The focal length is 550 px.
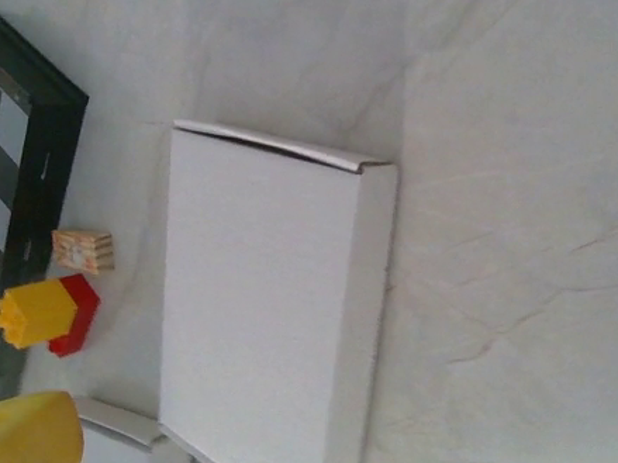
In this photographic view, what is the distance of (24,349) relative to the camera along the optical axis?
0.532 metres

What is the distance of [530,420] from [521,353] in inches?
1.20

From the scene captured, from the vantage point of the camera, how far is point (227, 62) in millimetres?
321

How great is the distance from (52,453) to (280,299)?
7.66 inches

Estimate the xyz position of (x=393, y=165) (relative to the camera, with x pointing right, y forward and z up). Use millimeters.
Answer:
(40, 259, 31)

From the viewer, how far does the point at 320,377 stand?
0.896 feet

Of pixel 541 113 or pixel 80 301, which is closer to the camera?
pixel 541 113

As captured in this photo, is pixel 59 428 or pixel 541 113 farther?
pixel 541 113

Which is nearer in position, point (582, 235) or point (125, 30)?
point (582, 235)

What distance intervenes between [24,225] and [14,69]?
0.118 m

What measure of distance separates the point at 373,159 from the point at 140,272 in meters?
0.223

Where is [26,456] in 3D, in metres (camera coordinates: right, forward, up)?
(-0.041, 0.084, -0.033)

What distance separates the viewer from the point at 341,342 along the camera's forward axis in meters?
0.266

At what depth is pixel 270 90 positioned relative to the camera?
304 mm

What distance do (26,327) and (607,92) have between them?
39.4 cm

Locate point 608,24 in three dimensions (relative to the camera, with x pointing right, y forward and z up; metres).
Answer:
(0.112, 0.197, 0.077)

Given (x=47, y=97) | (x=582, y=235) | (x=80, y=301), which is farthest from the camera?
(x=80, y=301)

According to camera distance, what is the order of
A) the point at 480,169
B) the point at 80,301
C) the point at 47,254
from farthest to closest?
the point at 47,254 > the point at 80,301 > the point at 480,169

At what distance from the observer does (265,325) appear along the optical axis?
29.2cm

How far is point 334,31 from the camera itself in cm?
27.2

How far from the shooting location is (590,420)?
0.225m

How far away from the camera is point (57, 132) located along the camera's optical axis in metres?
0.412

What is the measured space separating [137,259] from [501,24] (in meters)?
0.295
